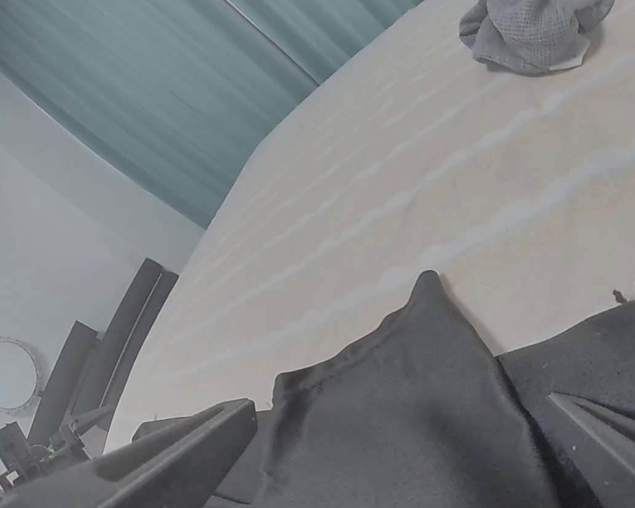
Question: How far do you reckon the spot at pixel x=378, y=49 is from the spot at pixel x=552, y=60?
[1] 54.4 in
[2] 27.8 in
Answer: 2

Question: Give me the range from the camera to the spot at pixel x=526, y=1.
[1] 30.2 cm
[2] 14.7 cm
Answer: 2

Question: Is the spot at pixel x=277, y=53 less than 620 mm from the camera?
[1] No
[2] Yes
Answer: 1

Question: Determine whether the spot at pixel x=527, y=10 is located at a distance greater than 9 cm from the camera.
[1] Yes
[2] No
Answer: 1

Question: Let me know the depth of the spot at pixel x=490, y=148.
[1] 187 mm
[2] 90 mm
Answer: 1

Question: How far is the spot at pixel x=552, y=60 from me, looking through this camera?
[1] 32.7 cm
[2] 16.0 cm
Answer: 2

